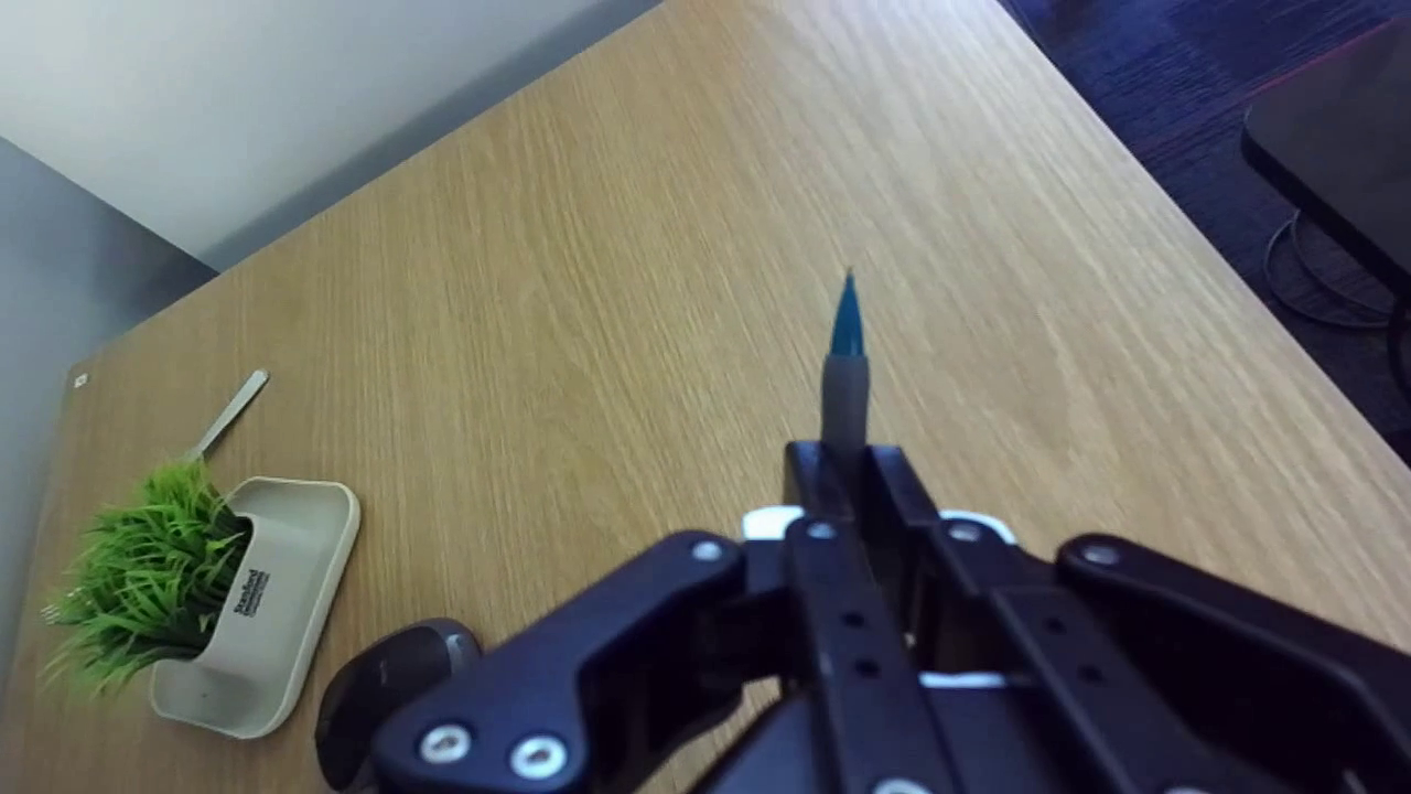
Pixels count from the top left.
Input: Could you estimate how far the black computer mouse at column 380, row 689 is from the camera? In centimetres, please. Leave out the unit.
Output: 37.1
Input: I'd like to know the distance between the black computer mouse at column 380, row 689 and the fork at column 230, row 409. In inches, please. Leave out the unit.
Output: 11.1
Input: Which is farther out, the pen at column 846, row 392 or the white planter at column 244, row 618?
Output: white planter
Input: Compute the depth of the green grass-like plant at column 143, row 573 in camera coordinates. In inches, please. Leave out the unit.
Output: 15.2
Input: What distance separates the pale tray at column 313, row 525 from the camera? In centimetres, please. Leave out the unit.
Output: 46.9
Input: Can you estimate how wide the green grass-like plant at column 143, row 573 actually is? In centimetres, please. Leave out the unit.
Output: 8.1
